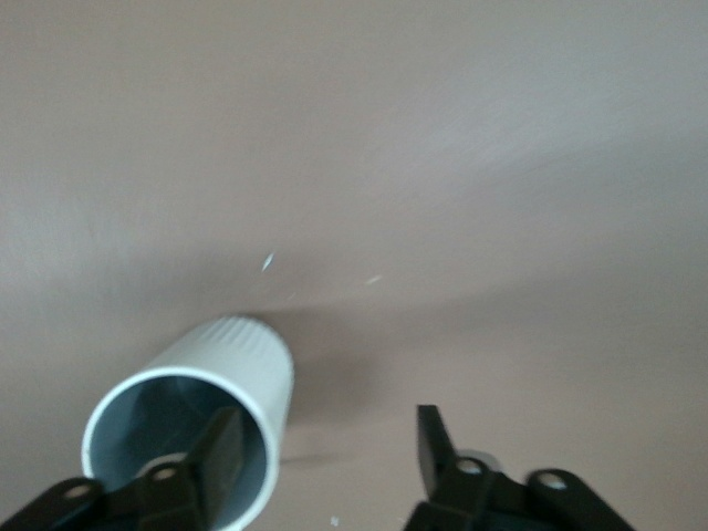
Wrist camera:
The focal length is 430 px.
The cream-white grey-lined cup at (198,415) is less than 40 centimeters from camera, true? Answer yes or no.
Yes.

How far is the point at (518,312) from where the picture was taken, in centimeters?
27.4 centimeters.

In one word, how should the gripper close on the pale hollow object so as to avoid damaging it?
Gently

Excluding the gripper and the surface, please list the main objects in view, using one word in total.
Cup

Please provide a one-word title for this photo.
Gripping

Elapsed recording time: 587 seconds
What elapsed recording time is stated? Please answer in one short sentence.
The stated elapsed recording time is 587 seconds.

